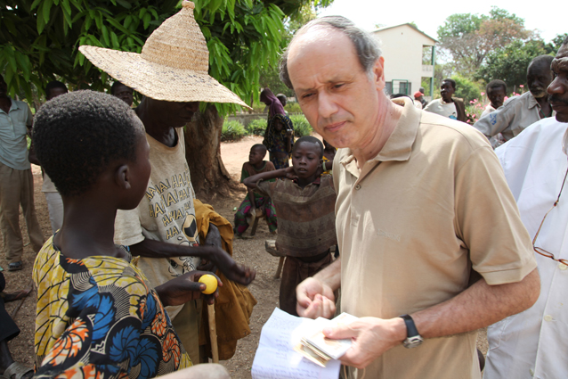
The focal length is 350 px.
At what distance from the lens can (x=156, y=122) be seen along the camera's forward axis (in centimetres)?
195

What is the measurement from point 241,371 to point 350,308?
2105 mm

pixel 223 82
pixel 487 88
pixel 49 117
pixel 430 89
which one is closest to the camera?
pixel 49 117

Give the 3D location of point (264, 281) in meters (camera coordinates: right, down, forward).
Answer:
(-0.25, 1.21, 4.64)

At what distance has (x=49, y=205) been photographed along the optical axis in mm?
4477

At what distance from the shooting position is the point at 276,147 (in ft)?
23.3

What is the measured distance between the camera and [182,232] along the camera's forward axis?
2004 millimetres

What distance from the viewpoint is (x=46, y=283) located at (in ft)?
3.54

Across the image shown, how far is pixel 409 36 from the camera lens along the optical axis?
35.1 m

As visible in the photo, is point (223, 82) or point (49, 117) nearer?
point (49, 117)

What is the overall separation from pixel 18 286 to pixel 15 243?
70cm

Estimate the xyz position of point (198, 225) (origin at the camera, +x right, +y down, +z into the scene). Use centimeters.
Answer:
(-54, 23, 223)

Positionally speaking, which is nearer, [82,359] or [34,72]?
[82,359]

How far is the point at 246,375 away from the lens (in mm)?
3006

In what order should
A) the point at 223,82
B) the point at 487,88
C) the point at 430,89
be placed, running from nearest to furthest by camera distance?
the point at 223,82, the point at 487,88, the point at 430,89

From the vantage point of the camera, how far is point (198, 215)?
2260 mm

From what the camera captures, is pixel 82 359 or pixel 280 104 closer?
pixel 82 359

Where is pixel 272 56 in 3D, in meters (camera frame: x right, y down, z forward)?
(-0.15, -1.75, 4.63)

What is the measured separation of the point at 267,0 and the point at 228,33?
1.02m

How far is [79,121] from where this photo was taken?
1.07m

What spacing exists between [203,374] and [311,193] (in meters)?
2.53

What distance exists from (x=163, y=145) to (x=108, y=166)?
817 mm

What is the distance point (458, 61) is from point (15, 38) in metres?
65.7
